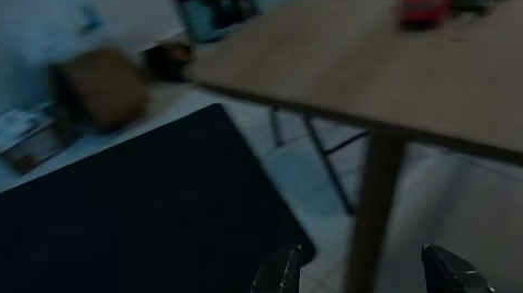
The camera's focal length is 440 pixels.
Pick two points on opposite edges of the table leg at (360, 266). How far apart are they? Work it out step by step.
Actual size ~ 3.8 cm
Endpoints: (348, 264), (377, 269)
Apparent size = sqrt((377 - 348)**2 + (269 - 264)**2) = 29 px
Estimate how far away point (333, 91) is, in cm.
27.3
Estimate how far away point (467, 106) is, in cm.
24.1
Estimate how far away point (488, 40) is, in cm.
28.4
